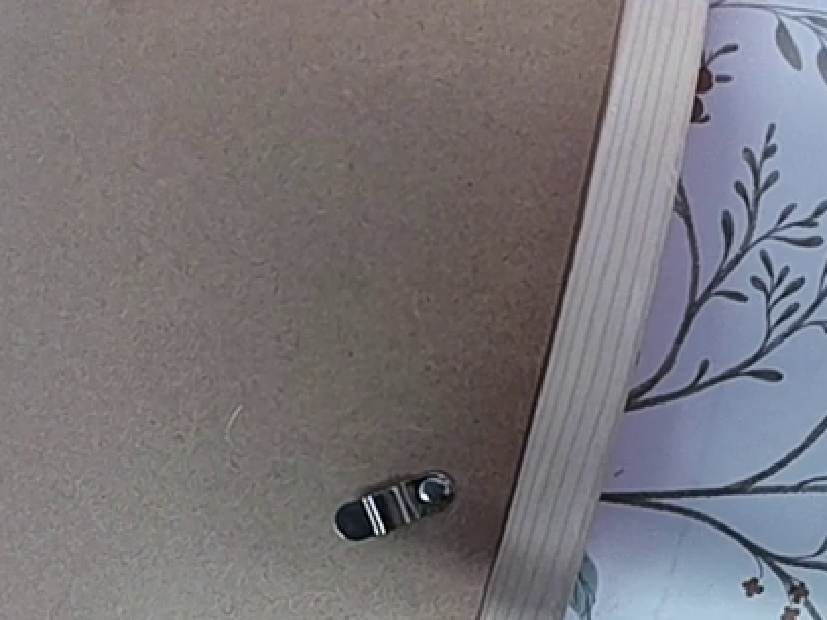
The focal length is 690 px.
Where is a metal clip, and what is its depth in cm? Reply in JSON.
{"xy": [421, 497], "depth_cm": 12.8}
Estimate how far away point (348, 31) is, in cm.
13.4
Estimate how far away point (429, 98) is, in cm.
12.9
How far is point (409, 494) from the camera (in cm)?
12.8
